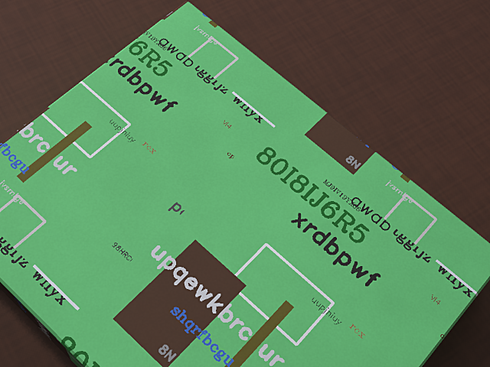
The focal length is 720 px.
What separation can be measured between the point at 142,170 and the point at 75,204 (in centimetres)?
2.5

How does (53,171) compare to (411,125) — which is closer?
(53,171)

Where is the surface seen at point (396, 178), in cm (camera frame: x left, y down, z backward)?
(-5.4, -0.2, -25.8)

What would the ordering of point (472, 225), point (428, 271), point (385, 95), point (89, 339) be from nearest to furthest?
point (89, 339) < point (428, 271) < point (472, 225) < point (385, 95)

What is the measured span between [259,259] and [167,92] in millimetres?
71

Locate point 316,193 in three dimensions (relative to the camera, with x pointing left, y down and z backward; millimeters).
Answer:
(-25, 4, -252)

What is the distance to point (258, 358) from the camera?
22.4cm

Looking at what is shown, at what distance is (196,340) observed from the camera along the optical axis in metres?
0.225

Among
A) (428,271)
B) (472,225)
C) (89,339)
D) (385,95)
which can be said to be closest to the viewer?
(89,339)

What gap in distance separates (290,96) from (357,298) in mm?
79

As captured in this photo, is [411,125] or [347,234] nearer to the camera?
[347,234]

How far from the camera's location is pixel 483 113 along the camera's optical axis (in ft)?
0.987

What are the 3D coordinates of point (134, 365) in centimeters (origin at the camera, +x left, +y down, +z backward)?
(3.3, 5.5, -21.9)

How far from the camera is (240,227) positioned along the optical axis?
0.243 metres

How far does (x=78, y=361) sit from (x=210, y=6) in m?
0.162

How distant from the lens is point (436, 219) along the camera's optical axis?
252 millimetres

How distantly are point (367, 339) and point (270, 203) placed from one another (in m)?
0.055

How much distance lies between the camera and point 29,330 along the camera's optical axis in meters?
0.242

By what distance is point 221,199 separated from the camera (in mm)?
247

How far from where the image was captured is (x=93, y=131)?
0.253m

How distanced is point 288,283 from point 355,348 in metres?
0.029

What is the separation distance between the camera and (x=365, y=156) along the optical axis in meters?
0.260

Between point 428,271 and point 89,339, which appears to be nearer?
point 89,339
